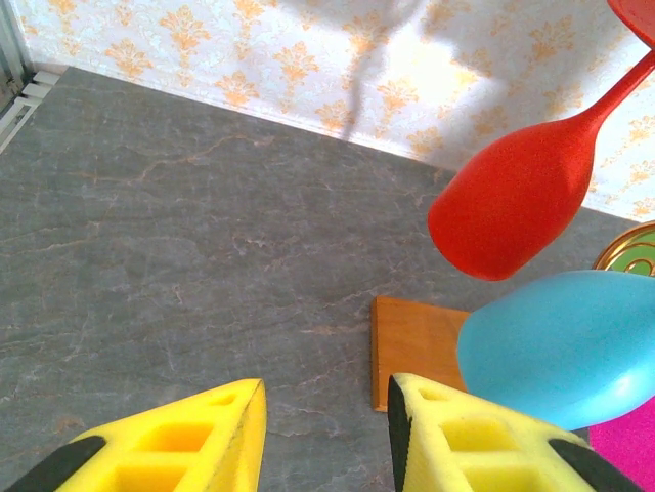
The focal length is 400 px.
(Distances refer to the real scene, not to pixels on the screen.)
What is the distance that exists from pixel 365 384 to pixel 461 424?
359mm

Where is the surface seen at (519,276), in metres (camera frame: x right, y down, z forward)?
(0.276, 0.041, 0.562)

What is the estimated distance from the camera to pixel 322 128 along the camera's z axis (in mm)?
603

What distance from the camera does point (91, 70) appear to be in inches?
21.41

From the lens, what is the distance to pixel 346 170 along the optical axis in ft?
1.900

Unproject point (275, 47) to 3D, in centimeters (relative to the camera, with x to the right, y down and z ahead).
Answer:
(-5.9, -25.2, 50.6)

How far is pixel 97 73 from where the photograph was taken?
0.546 meters

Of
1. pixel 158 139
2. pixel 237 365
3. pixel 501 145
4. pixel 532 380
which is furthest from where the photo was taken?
pixel 158 139

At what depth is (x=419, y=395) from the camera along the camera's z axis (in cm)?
7.9

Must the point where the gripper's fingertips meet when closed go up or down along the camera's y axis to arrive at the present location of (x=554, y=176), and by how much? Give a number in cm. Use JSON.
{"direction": "up", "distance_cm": 7.5}

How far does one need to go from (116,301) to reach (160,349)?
65 millimetres

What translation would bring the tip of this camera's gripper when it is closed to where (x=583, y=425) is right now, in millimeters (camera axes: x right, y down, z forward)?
(130, 55, 107)

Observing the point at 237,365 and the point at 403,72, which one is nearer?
the point at 237,365

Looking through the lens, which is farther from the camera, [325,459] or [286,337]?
[286,337]

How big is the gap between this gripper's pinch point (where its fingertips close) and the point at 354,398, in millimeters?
329

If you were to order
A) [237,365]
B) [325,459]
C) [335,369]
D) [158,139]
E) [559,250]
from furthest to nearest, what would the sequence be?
[559,250] → [158,139] → [335,369] → [237,365] → [325,459]

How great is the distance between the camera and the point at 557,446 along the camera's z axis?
6.1cm

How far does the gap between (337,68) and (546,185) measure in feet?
1.210

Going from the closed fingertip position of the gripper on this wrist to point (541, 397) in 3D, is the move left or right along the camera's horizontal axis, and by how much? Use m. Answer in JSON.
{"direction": "right", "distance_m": 0.109}

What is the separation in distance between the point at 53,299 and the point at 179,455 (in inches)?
15.20

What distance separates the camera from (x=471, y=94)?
54.6cm

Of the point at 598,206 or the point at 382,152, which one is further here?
the point at 598,206

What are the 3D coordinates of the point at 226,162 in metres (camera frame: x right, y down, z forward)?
(-0.125, -0.110, 0.523)

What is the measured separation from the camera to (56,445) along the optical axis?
0.312m

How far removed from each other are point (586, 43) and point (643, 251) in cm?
34.0

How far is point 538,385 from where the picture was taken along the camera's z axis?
0.199m

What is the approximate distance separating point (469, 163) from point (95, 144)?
432 millimetres
